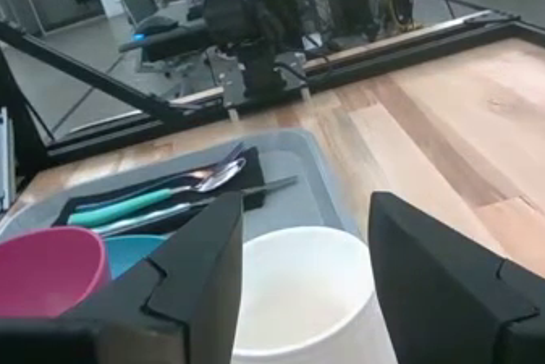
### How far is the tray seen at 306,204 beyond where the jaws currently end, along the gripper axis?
33.0 centimeters.

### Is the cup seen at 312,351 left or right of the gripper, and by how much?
Right: 1.3 centimeters.

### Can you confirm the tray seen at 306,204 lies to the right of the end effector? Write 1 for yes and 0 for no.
1

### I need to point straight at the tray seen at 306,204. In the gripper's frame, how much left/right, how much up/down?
Right: 3.7 centimeters, then down: 18.7 centimeters.

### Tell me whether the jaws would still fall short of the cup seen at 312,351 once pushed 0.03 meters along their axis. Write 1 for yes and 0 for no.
1

